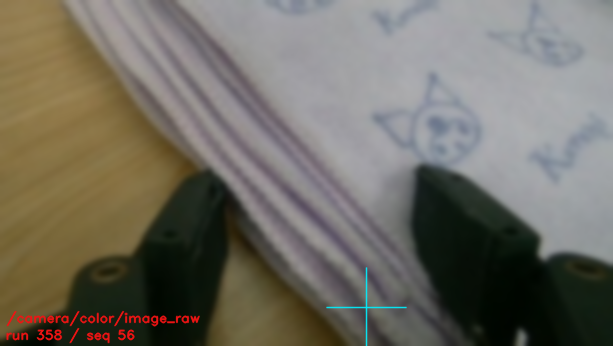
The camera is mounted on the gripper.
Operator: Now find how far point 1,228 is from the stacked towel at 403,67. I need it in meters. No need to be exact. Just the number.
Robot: 0.11
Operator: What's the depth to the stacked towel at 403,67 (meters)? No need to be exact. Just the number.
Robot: 0.10
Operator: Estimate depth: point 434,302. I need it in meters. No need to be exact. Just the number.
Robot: 0.08
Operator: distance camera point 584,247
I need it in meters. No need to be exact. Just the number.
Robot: 0.09
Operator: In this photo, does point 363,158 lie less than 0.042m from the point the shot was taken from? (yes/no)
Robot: no
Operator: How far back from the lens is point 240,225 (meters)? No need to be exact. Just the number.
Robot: 0.09
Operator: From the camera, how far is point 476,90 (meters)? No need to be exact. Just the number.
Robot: 0.10
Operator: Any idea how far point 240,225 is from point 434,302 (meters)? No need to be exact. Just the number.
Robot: 0.04
